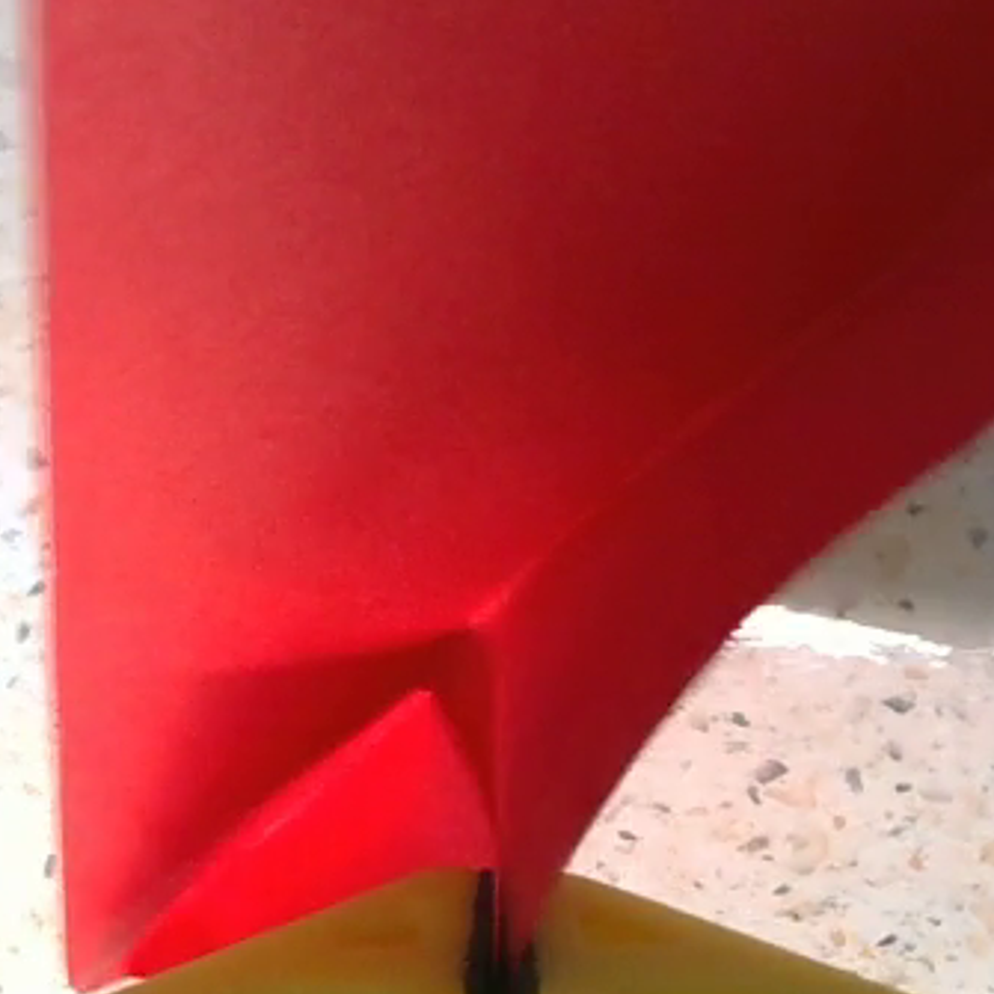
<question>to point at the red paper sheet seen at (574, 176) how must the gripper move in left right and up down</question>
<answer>6 millimeters to the right and 53 millimeters up</answer>
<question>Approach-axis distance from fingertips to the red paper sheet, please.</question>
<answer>35 millimeters</answer>
